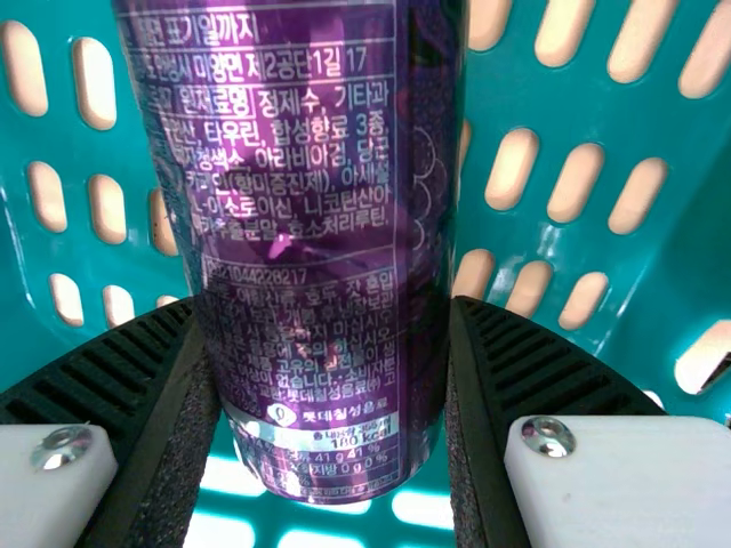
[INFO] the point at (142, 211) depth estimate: 13 centimeters
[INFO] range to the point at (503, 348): 10 centimeters
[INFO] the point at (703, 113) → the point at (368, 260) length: 9 centimeters
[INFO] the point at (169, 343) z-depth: 10 centimeters
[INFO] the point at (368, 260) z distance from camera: 8 centimeters
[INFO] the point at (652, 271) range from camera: 13 centimeters
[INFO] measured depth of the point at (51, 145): 12 centimeters
